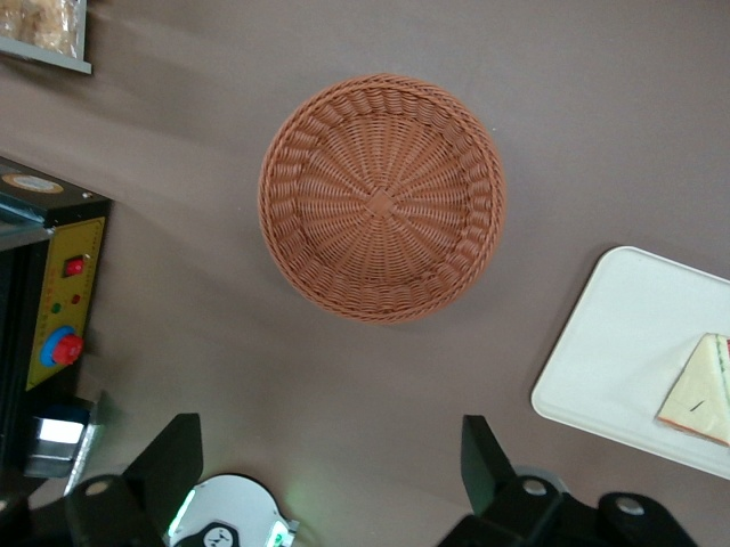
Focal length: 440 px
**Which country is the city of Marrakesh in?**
Morocco

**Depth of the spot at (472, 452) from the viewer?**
Maybe 13.0 cm.

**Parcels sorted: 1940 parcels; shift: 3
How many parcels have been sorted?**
1940 parcels

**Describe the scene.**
A round woven basket sits empty on a grey-brown surface, with a white tray holding a wedge of food on the right. On the left is a black machine with a yellow control panel and a red knob. Dark gripper parts and a white rounded device show along the bottom edge.

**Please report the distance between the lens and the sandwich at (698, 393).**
Around 60.0 cm.

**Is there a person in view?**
No, nobody is visible.

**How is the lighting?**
The lighting is fairly dim and soft, with gentle shadows on the surface.

